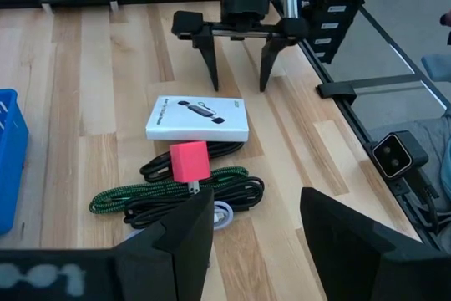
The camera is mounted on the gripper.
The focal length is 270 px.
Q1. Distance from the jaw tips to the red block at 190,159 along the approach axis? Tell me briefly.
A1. Approx. 6.2 inches.

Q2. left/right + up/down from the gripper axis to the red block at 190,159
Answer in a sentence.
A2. It's 2.2 inches left and 1.7 inches down in the gripper's frame.

